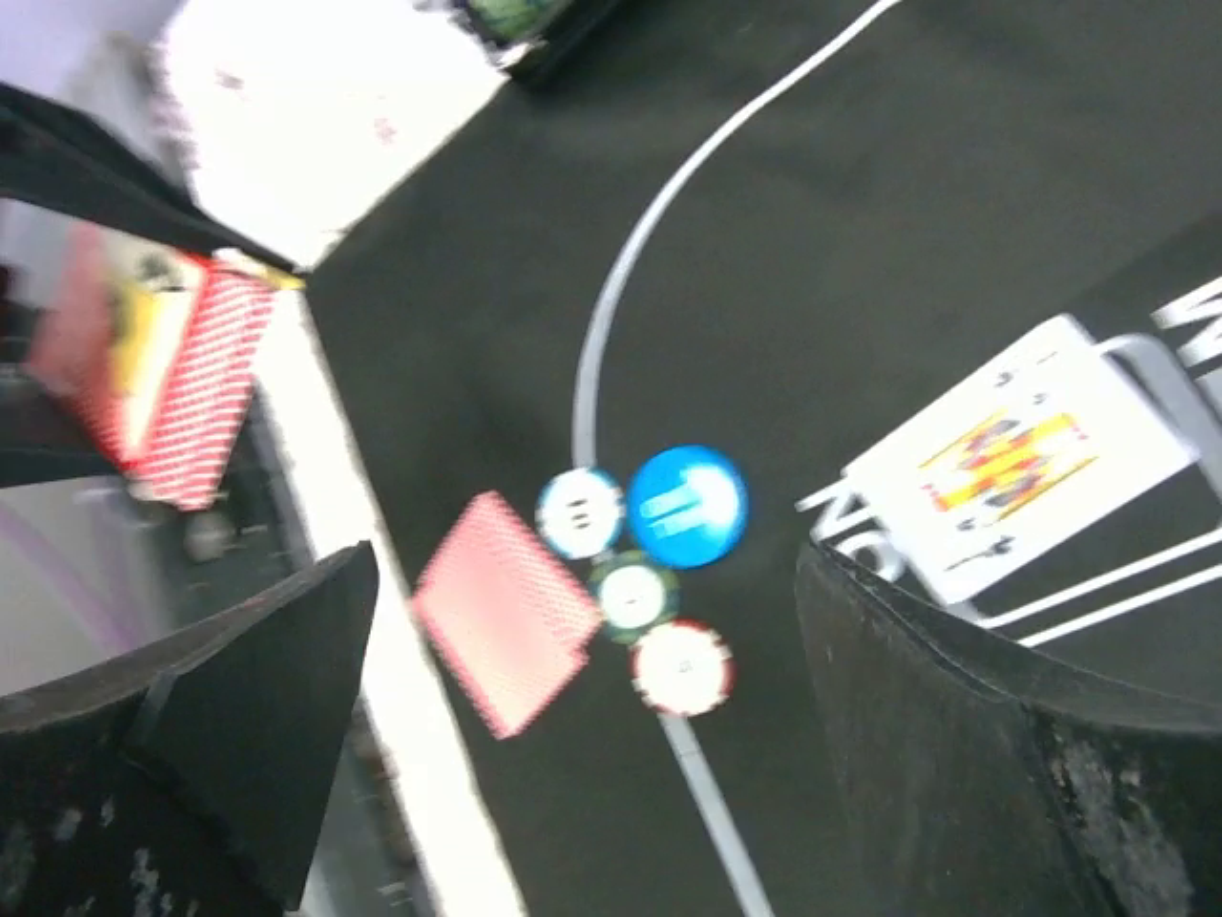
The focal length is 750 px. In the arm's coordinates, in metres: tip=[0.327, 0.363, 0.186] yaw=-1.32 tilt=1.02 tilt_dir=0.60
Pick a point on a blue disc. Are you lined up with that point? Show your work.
Blue disc: at (690, 491)
Going straight down, the gripper lands at: (815, 532)
Gap right in the image ≈ -0.050 m
Gap up in the image ≈ 0.018 m
Image right, in the arm's axes = (cos(yaw), sin(yaw)) = (cos(-1.32), sin(-1.32)) = (0.248, -0.969)
Image up, in the arm's axes = (-sin(yaw), cos(yaw)) = (0.969, 0.248)
Move = gap right × image right + gap up × image up = -0.050 × (0.248, -0.969) + 0.018 × (0.969, 0.248) = (0.005, 0.053) m
New position = tip + move = (0.327, 0.363) + (0.005, 0.053) = (0.332, 0.416) m
Length of the move = √(0.005² + 0.053²) = 0.053 m
Lined up (within 0.02 m)? 0.053 ≥ 0.02, so no
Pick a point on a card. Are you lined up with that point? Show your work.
Card: at (1045, 440)
Going straight down, the gripper lands at: (815, 532)
Gap right in the image ≈ 0.080 m
Gap up in the image ≈ 0.032 m
Image right, in the arm's axes = (cos(yaw), sin(yaw)) = (cos(-1.32), sin(-1.32)) = (0.248, -0.969)
Image up, in the arm's axes = (-sin(yaw), cos(yaw)) = (0.969, 0.248)
Move = gap right × image right + gap up × image up = 0.080 × (0.248, -0.969) + 0.032 × (0.969, 0.248) = (0.051, -0.070) m
New position = tip + move = (0.327, 0.363) + (0.051, -0.070) = (0.378, 0.293) m
Length of the move = √(0.051² + (-0.070)²) = 0.087 m
Lined up (within 0.02 m)? 0.087 ≥ 0.02, so no
